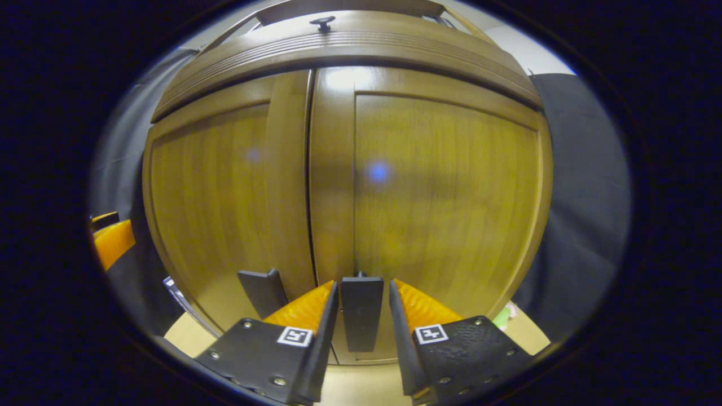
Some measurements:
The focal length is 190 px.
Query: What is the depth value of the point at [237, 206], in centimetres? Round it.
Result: 12
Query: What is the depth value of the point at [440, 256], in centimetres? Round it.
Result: 14
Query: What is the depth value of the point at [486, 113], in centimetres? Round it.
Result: 10
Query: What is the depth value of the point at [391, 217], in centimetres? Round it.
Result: 12
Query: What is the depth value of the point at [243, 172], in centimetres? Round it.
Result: 11
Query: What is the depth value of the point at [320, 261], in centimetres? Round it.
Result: 13
